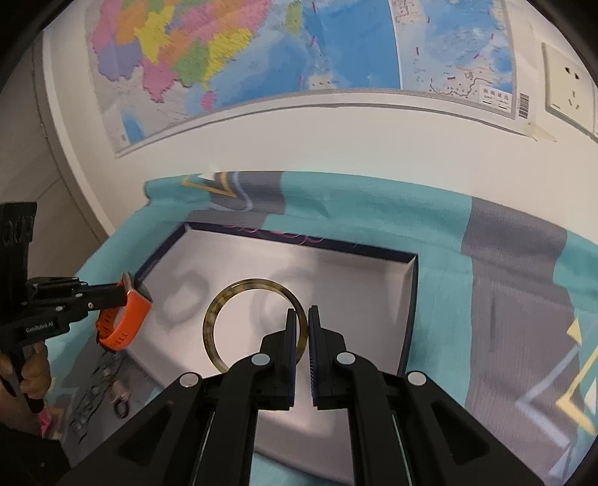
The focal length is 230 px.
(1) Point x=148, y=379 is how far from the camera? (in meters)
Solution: approximately 0.168 m
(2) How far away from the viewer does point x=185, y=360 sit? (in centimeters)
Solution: approximately 18.0 cm
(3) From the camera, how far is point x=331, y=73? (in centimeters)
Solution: approximately 19.4 cm
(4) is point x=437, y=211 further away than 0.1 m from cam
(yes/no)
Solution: yes
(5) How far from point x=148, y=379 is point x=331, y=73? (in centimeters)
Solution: approximately 37.9 cm
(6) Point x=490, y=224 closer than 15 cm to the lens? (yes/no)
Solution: no
